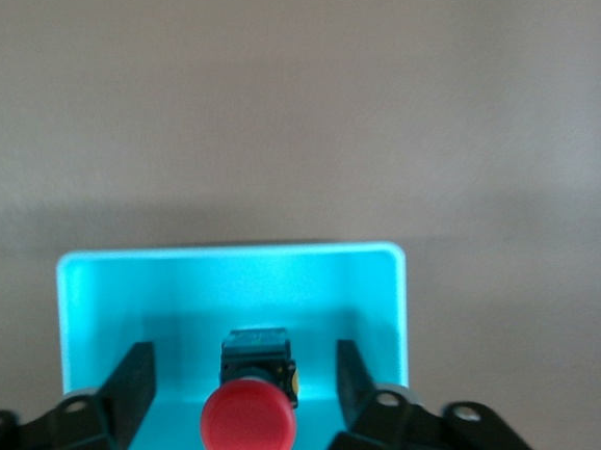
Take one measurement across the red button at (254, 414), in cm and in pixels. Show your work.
Real span ≈ 3.6 cm
Edges: (202, 414), (294, 414)
Apparent span = 294 − 202 = 92 px
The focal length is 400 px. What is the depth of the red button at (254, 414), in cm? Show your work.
Depth = focal length × real span / apparent span = 400 × 3.6 / 92 = 15.7 cm
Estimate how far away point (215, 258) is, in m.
0.233
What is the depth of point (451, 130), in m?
0.227
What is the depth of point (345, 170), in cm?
22.9
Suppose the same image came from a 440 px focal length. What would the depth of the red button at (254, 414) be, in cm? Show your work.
Depth = focal length × real span / apparent span = 440 × 3.6 / 92 = 17.2 cm
